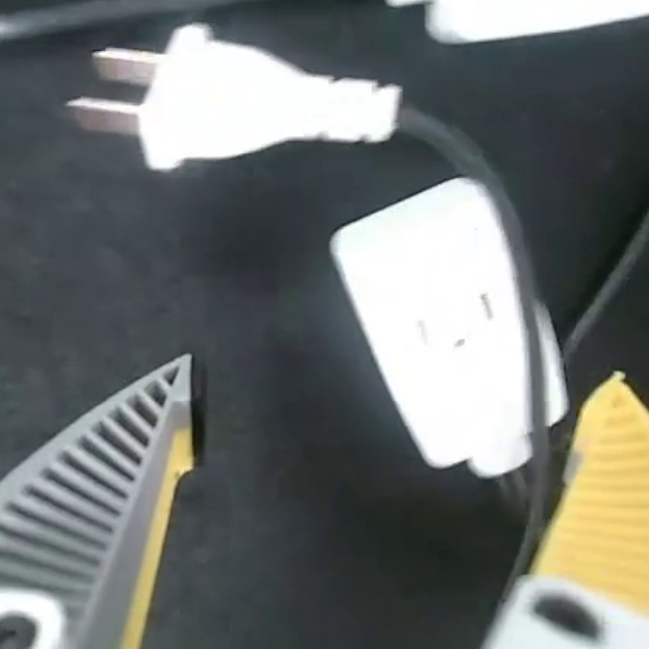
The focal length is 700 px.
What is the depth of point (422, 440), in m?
0.14
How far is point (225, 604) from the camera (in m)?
0.17
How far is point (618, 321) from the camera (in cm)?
14.8
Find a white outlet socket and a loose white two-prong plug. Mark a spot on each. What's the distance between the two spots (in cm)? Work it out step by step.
White outlet socket: pixel (456, 315), depth ≈ 13.1 cm
Loose white two-prong plug: pixel (225, 98), depth ≈ 11.7 cm
Offset in the image plane ≈ 5.6 cm
Depth offset = 13.1 − 11.7 = 1.4 cm
Straight-line distance = √(offset in the image plane² + depth offset²) = √(5.6² + 1.4²) = 5.8 cm
